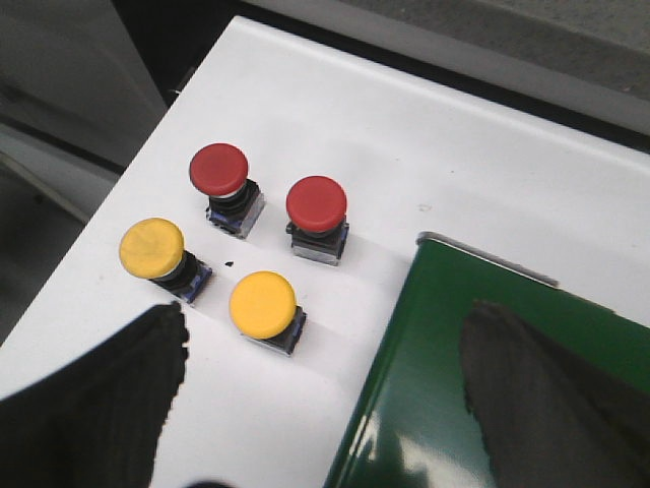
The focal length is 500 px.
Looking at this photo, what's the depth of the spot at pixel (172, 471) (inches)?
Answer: 12.6 inches
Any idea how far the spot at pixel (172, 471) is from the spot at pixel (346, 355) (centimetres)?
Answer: 13.3 centimetres
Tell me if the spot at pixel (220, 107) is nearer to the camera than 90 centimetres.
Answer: yes
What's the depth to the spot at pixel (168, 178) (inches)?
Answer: 16.2 inches
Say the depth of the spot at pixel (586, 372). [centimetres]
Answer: 7.9 centimetres
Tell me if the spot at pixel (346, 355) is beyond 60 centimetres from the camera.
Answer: no
